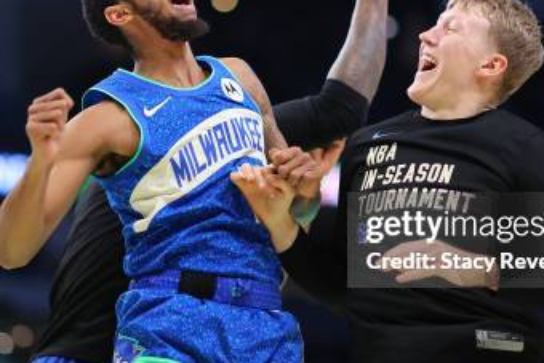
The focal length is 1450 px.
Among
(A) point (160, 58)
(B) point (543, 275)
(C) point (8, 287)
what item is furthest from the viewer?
(C) point (8, 287)

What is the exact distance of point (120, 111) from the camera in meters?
3.67

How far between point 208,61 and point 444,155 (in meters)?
0.91

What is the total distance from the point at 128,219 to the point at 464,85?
0.93 metres

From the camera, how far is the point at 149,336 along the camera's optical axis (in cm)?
354

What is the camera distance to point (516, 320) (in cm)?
326

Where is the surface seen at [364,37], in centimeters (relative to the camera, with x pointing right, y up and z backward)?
(28, 44, -444)

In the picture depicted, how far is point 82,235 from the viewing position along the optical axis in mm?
4203

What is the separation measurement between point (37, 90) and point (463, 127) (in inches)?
828

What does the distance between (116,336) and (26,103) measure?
20183mm

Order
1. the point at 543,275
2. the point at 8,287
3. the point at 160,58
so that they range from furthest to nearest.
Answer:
the point at 8,287 > the point at 160,58 > the point at 543,275

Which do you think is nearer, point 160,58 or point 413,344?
point 413,344

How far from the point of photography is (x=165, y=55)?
12.8 ft

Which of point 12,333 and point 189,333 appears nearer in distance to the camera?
point 189,333

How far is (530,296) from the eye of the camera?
323 centimetres

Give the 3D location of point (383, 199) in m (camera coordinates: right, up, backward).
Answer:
(0.25, -0.04, -3.33)

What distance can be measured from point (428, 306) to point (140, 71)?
3.70 feet

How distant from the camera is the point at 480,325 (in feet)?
10.5

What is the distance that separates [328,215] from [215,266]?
388mm

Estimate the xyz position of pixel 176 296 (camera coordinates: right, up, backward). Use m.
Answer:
(-0.23, -0.28, -3.55)

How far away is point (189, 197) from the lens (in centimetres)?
362

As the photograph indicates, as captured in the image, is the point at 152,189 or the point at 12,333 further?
the point at 12,333

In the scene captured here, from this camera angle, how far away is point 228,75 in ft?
12.9
